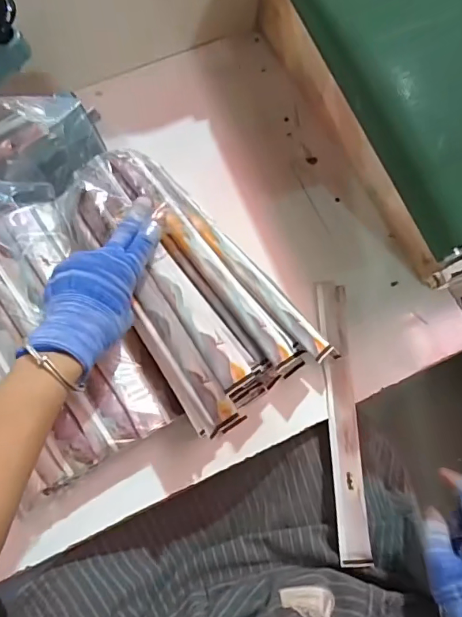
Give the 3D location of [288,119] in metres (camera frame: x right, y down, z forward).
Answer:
(0.074, -0.246, 0.580)

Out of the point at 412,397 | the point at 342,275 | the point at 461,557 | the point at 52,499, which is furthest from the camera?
the point at 412,397

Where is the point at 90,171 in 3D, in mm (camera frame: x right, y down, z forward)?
(-146, -142, 465)

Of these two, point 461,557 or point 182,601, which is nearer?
point 461,557

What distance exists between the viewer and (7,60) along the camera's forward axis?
40.4 centimetres

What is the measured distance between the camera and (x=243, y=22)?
0.610m

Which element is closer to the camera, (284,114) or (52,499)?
(52,499)

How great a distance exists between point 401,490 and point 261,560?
195mm

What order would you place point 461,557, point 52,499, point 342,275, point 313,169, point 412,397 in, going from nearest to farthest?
point 461,557 → point 52,499 → point 342,275 → point 313,169 → point 412,397

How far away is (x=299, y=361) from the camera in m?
0.475

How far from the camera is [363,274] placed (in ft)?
1.649

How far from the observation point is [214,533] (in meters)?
0.499

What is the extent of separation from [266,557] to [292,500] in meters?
0.060

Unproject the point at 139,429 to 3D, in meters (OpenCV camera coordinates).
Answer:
(-0.084, 0.112, 0.412)

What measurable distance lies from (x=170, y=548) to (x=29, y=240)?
0.359 metres

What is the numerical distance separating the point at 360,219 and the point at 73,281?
34.3 centimetres

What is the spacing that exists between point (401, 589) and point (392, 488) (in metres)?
0.114

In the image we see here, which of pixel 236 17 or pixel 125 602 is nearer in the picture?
pixel 125 602

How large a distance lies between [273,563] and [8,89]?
602mm

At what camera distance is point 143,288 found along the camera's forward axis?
425 millimetres

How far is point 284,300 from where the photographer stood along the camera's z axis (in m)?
0.447

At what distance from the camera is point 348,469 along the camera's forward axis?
442mm

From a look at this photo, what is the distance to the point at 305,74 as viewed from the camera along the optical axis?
568 millimetres
